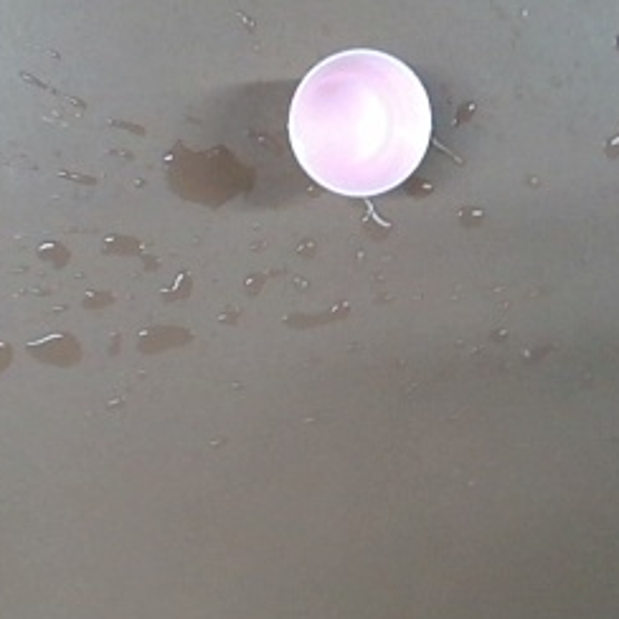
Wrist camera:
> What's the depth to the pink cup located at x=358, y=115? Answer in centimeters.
58.1 cm.
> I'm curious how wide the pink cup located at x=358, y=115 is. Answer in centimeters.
8.1 cm.
